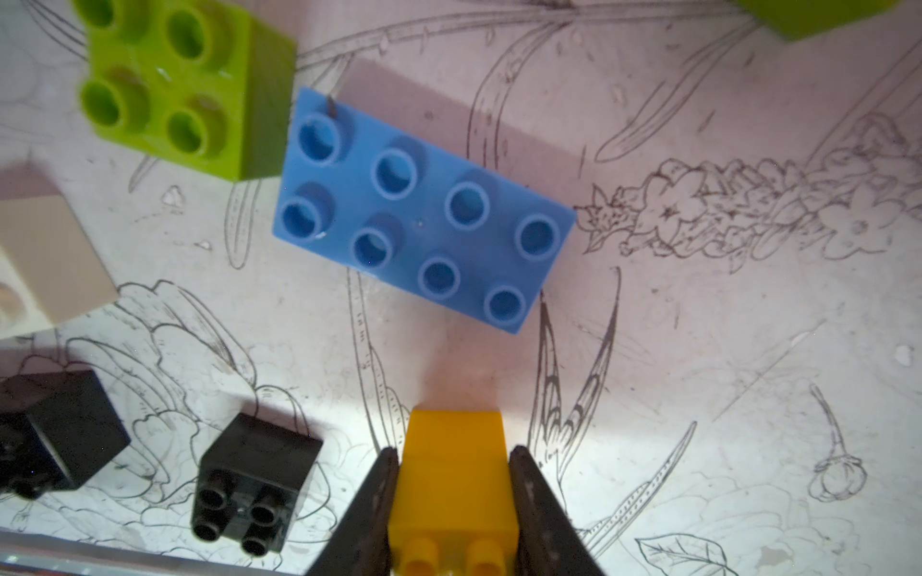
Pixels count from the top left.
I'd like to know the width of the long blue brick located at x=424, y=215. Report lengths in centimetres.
roughly 3.1 cm

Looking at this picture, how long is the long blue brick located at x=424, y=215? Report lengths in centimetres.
That's around 6.3 cm.

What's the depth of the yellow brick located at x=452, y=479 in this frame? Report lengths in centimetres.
It's roughly 8.6 cm from the lens.

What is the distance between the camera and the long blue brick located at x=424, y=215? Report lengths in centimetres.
It's 7.2 cm away.

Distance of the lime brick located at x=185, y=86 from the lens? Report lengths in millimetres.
The depth is 65 mm.

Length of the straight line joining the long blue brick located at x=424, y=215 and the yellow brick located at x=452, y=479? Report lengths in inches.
Around 2.5 in.

